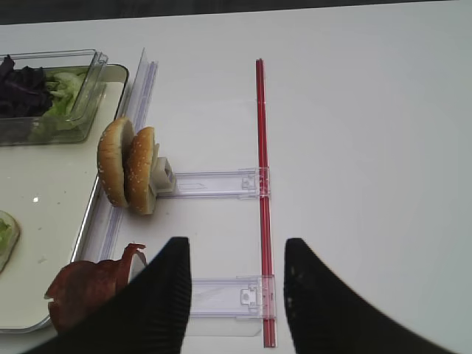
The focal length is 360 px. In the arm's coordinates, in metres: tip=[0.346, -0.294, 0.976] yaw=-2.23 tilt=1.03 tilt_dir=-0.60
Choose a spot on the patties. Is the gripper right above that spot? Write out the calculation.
Patties: pixel (84, 287)
Spot straight below the gripper: below the picture
Error right in the picture ≈ -0.138 m
Error up in the picture ≈ 0.045 m
Picture right, in the arm's axes = (cos(yaw), sin(yaw)) = (cos(-2.23), sin(-2.23)) = (-0.612, -0.790)
Picture up, in the arm's axes = (-sin(yaw), cos(yaw)) = (0.790, -0.612)
Move = error right × picture right + error up × picture up = -0.138 × (-0.612, -0.790) + 0.045 × (0.790, -0.612) = (0.120, 0.081) m
Goal = tip + move = (0.346, -0.294) + (0.120, 0.081) = (0.466, -0.213) m
Length of the move = √(0.120² + 0.081²) = 0.145 m
Lined up (within 0.02 m)? 0.145 ≥ 0.02, so no
